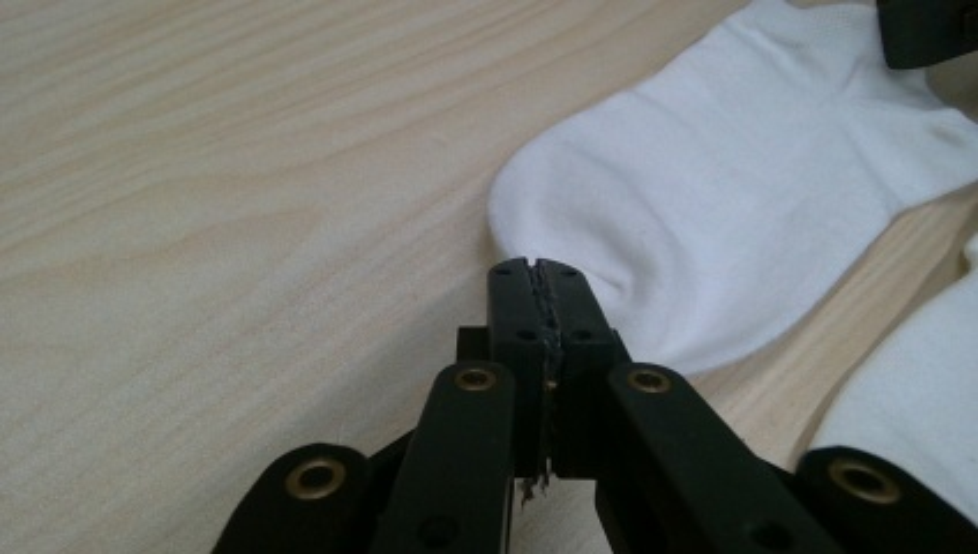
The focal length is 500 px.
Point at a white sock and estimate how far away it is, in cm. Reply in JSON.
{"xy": [713, 190], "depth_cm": 14.5}
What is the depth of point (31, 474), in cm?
9.5
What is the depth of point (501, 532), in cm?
4.8
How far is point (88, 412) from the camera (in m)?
0.101
